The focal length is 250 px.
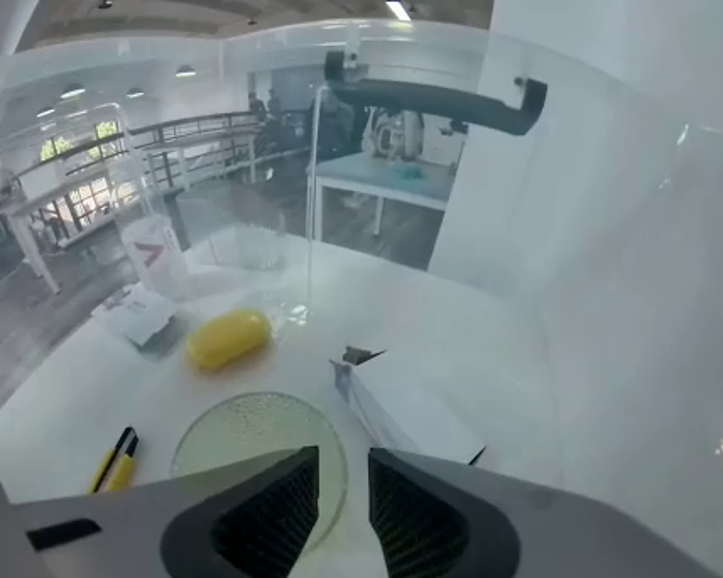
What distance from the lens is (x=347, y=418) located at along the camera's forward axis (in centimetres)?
26.3

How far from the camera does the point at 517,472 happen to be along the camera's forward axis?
0.730 feet

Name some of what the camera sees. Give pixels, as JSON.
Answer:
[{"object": "white box", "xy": [418, 411]}, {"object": "yellow-and-black pen", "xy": [114, 458]}]

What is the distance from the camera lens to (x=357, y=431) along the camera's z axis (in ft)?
0.82

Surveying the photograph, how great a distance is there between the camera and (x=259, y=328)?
325mm
